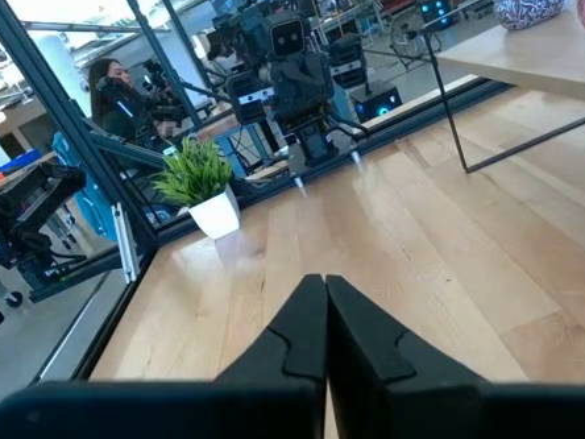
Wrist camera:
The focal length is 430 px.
The depth of pixel <265, 194> is 77.2 centimeters.
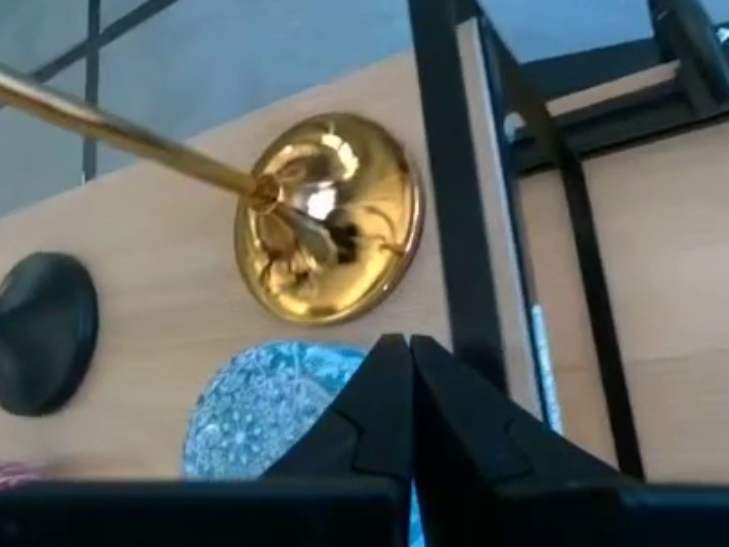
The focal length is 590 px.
The depth of pixel <655, 248> is 27.1 centimeters.
